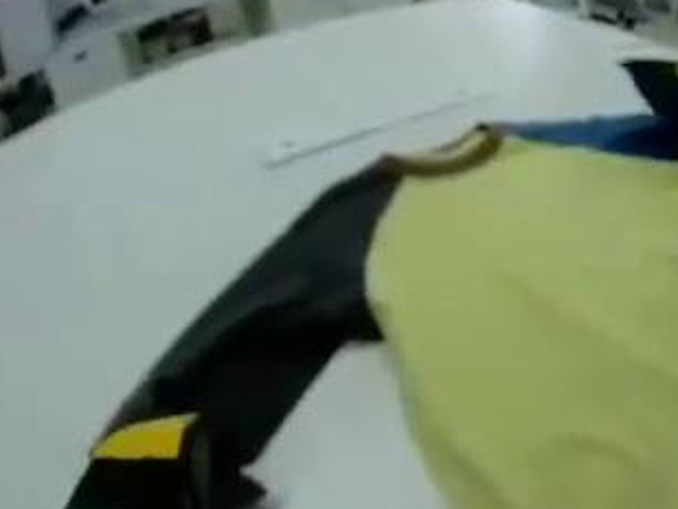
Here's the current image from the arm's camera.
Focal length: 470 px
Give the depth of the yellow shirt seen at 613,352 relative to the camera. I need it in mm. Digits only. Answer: 233
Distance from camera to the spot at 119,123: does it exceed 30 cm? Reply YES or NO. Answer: YES
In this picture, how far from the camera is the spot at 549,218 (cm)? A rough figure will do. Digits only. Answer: 33
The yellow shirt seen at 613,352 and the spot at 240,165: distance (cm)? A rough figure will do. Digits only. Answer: 40
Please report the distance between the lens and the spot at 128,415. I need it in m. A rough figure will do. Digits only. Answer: 0.27
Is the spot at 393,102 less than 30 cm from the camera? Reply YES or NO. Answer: NO
